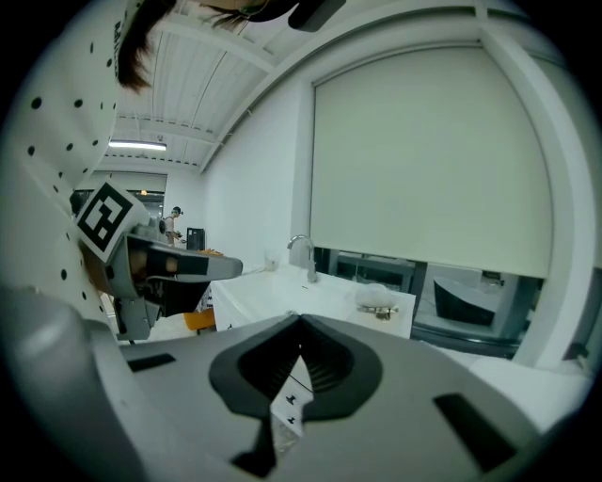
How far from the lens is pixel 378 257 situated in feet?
4.248

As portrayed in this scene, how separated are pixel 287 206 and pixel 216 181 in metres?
2.124

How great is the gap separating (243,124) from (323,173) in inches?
65.99

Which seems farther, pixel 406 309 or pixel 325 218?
pixel 325 218

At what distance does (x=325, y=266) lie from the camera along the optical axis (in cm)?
130.0

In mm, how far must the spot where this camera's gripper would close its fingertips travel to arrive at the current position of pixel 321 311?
467

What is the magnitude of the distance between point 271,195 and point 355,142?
73.1 centimetres

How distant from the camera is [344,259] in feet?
4.848

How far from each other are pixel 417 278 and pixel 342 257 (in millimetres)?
884

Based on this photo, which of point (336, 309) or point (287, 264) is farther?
point (287, 264)

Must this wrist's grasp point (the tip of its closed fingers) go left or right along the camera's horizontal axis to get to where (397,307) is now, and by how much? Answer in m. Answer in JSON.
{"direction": "right", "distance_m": 0.390}

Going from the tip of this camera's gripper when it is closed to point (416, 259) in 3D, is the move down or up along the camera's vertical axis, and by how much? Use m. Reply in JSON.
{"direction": "down", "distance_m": 0.032}

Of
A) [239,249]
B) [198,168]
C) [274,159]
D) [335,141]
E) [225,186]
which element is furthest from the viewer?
[198,168]

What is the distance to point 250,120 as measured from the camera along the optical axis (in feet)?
4.748

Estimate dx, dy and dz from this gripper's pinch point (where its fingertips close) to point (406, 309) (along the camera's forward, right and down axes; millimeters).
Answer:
(339, 414, 205)

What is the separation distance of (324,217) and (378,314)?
69.9 centimetres

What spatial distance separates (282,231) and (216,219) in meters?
1.775

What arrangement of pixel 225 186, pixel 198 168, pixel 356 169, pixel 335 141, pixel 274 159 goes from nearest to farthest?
pixel 356 169, pixel 335 141, pixel 274 159, pixel 225 186, pixel 198 168

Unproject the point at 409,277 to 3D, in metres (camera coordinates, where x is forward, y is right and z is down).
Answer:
(1.032, 0.930, 0.298)

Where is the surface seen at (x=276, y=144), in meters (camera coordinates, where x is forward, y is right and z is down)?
(1.072, -0.218, -0.844)

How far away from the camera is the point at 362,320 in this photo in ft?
1.428

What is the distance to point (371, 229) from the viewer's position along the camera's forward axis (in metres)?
0.768

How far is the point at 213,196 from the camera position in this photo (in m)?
2.355

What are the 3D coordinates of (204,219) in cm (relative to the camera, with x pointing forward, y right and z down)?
(293.3, -226.7, -53.3)

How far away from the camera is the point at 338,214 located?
35.86 inches

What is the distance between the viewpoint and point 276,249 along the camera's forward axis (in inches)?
42.40

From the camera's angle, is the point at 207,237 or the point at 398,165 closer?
the point at 398,165
